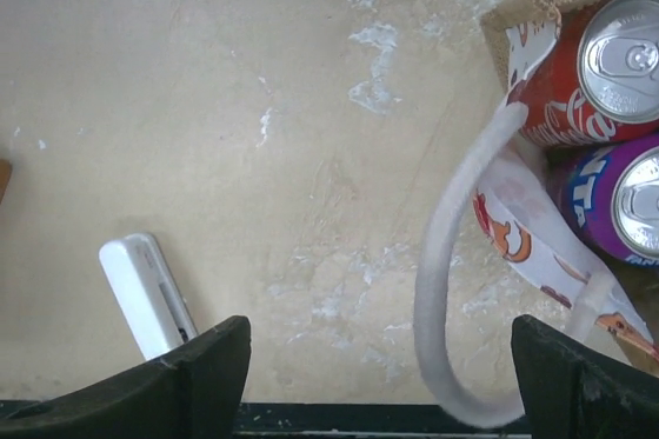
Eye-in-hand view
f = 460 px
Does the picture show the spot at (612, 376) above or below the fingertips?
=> The spot at (612, 376) appears below the fingertips in the picture.
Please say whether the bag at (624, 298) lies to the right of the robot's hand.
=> yes
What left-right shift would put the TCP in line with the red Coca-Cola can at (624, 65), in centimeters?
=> Looks like 10.4 cm to the right.
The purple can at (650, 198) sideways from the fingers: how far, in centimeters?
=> Just about 12.4 cm to the right.
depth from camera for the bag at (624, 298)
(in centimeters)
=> Roughly 22.5 cm from the viewpoint.
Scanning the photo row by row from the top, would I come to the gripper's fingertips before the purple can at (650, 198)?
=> No.
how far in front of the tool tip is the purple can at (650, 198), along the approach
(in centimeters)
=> Still 7.9 cm.
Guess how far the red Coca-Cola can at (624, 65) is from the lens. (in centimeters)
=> I'd estimate 19.6 cm.
